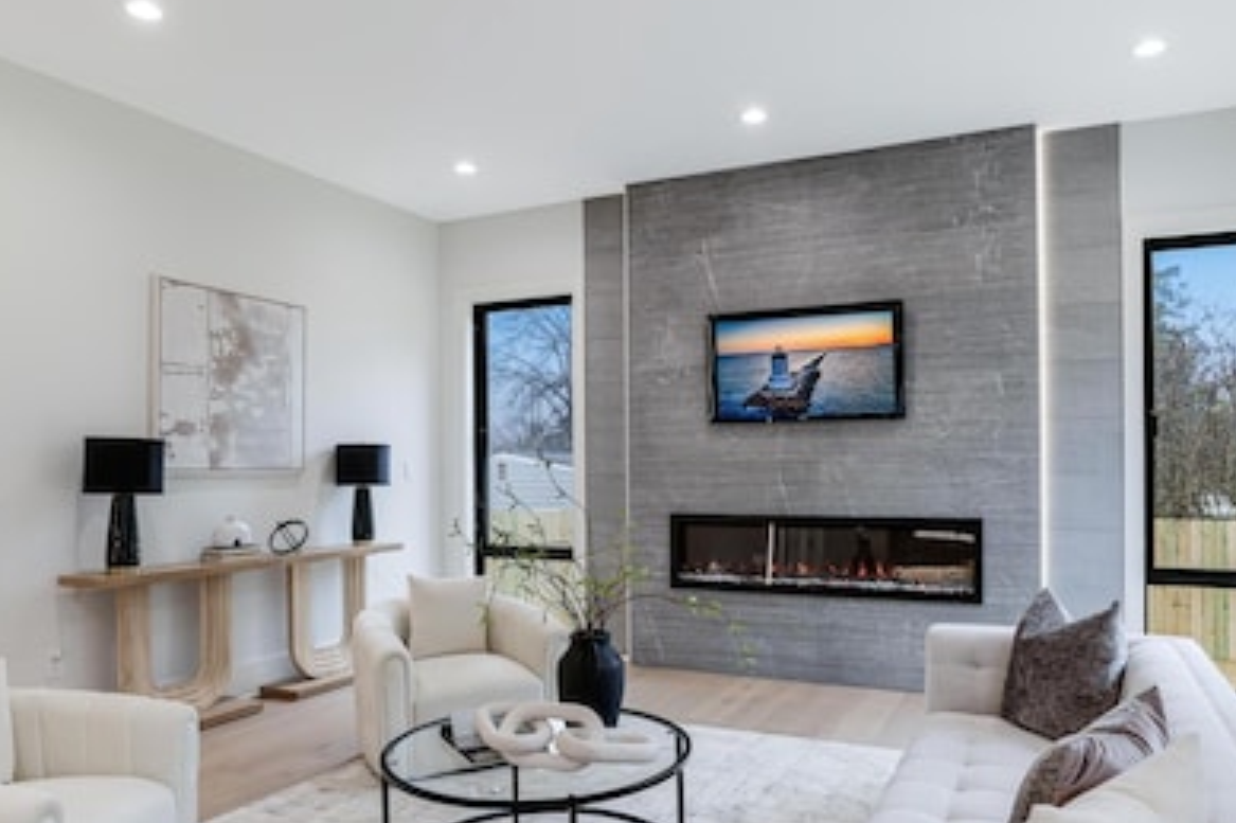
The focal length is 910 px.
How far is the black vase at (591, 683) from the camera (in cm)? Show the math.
Endpoints: (603, 629), (603, 724)
Real size: about 31.5 cm
Apparent size = 724 - 629 = 95 px
Distance from the camera = focal length * real size / apparent size = 910 * 31.5 / 95 = 301.7 cm
